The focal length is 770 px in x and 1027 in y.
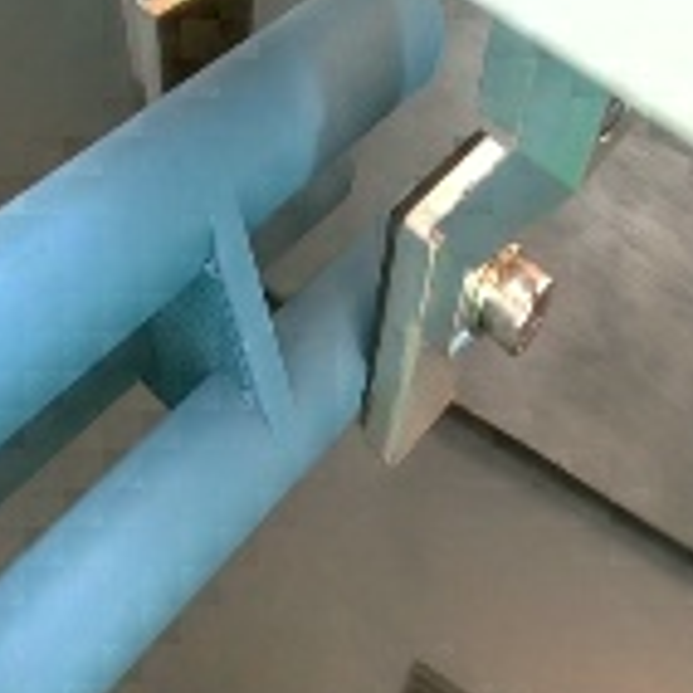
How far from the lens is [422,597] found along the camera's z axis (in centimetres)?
33.7

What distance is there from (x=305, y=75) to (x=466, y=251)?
37 mm

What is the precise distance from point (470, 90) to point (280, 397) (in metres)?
0.281

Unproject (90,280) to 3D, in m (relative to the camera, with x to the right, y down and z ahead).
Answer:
(-0.036, -0.007, 0.105)

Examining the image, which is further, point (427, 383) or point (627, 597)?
point (627, 597)

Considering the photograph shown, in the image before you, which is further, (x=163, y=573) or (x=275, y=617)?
(x=275, y=617)

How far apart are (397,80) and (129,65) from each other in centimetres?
29.8

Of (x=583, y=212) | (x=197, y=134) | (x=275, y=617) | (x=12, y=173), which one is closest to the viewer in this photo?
(x=197, y=134)

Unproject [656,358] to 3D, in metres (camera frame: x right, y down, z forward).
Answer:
(0.139, 0.005, 0.369)

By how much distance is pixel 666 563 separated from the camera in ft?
1.209

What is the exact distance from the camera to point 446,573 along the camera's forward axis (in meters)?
0.346

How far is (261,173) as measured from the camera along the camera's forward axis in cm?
12.9

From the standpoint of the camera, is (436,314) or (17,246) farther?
(436,314)

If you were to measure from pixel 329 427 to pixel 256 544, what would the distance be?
0.676ft

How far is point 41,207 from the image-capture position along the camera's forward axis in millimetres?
104

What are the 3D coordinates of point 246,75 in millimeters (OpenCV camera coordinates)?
(-17, -34, 130)

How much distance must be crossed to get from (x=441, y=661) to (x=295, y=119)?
9.22 inches

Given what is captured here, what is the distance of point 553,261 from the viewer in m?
0.377

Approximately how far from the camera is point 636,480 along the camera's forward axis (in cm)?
36.9

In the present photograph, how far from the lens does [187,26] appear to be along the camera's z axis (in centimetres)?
15.7

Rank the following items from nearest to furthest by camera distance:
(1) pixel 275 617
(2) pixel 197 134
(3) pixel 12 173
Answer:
(2) pixel 197 134 → (1) pixel 275 617 → (3) pixel 12 173

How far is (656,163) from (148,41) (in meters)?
0.279

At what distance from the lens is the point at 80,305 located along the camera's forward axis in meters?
0.104
